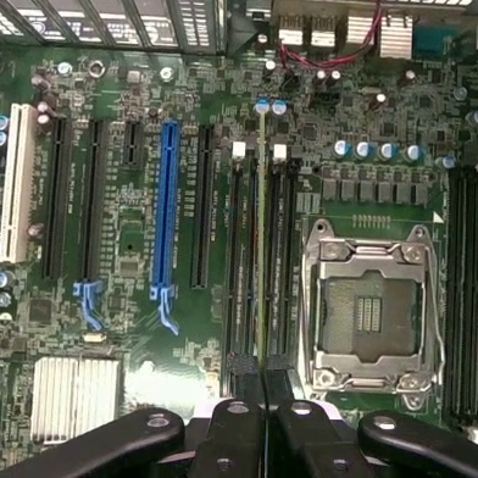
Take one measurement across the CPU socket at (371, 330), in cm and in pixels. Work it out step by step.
True size ≈ 8.2 cm
Endpoints: (369, 391), (376, 241)
Size in the image = √((376 − 369)² + (391 − 241)²) = 150 px
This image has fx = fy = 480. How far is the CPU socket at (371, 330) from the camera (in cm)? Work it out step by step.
Depth = focal length × true size / size in the image = 480 × 8.2 / 150 = 26.2 cm
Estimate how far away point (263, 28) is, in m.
0.268
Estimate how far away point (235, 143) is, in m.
0.256
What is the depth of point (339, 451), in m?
0.081
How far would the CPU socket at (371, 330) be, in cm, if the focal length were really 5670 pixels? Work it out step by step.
Depth = focal length × true size / size in the image = 5670 × 8.2 / 150 = 310.0 cm
